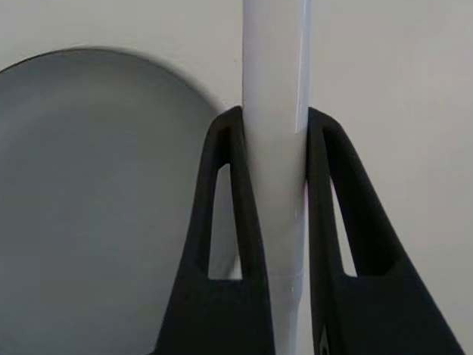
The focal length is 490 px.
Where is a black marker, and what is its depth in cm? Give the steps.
Position in the image: (276, 58)
Opposite edges: (243, 112), (307, 114)
Apparent span = sqrt((307 - 243)^2 + (114 - 112)^2) = 64 px
True span ≈ 1.5 cm
Distance = focal length * true span / apparent span = 490 * 1.5 / 64 = 11.5 cm
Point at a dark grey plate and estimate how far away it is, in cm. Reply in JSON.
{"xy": [52, 208], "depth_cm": 33.9}
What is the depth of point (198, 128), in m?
0.356
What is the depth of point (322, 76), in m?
0.394
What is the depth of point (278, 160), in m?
0.111
